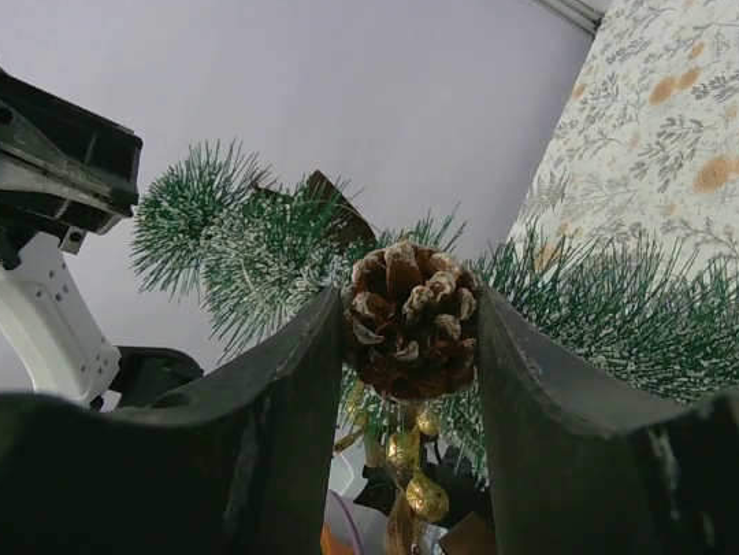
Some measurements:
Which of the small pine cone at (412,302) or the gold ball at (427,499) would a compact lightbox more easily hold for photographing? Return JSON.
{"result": "the gold ball"}

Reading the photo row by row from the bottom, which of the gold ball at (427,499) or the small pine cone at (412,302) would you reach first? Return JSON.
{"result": "the gold ball"}

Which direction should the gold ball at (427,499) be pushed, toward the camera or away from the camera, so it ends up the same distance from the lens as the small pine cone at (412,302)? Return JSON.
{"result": "toward the camera"}

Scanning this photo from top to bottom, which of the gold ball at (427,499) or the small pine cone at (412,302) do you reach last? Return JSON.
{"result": "the gold ball"}

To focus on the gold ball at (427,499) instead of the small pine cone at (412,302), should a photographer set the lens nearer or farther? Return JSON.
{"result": "farther"}

